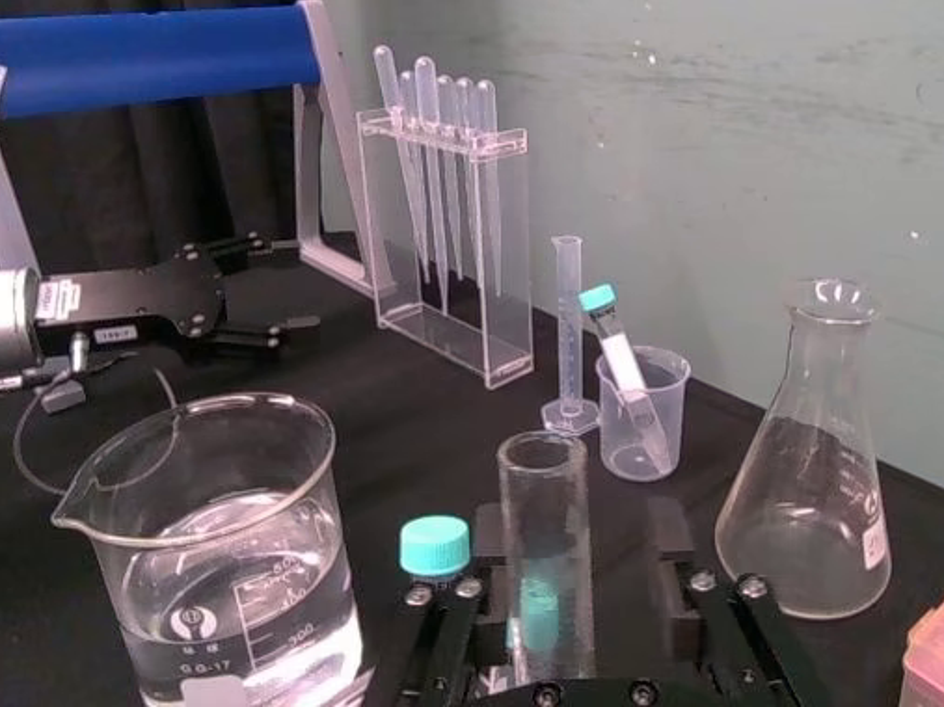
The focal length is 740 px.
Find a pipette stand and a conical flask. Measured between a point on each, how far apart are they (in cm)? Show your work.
Pipette stand: at (488, 343), depth ≈ 53.1 cm
Conical flask: at (799, 521), depth ≈ 33.4 cm
Offset across the image ≈ 16.7 cm
Depth offset = 53.1 − 33.4 = 19.7 cm
Distance = √(offset across the image² + depth offset²) = √(16.7² + 19.7²) = 25.8 cm
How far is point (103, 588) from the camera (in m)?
0.37
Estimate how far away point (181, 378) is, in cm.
56.5
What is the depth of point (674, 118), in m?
0.81
